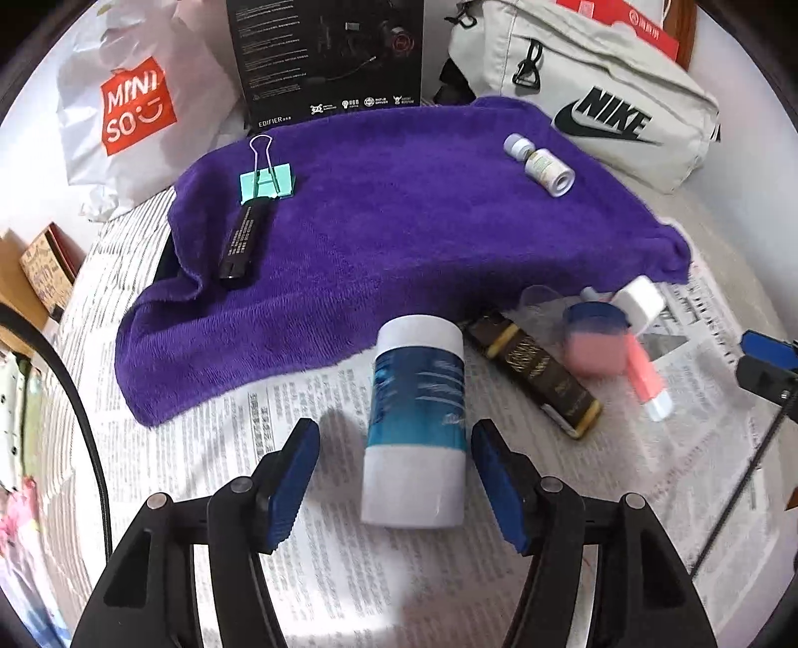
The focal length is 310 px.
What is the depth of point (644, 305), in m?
0.13
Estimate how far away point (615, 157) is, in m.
0.24
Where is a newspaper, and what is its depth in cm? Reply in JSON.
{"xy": [344, 581], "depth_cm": 9.3}
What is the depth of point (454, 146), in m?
0.23
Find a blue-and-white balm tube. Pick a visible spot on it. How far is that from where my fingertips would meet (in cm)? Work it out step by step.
Where the fingertips would meet: pixel (394, 425), depth ~ 13.1 cm
Blue-and-white balm tube: pixel (414, 466), depth ~ 9.2 cm
Ahead = object depth - fingertip depth = 9.2 - 13.1 = -3.9 cm
Right of the fingertips ~ 0.6 cm
Down from the fingertips ~ 0.3 cm
Straight-line distance = sqrt(ahead**2 + right**2 + down**2) = sqrt((-3.9)**2 + 0.6**2 + 0.3**2) = 4.0 cm
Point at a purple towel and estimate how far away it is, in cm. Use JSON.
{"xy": [411, 212], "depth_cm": 18.5}
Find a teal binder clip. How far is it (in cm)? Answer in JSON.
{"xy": [275, 183], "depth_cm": 19.0}
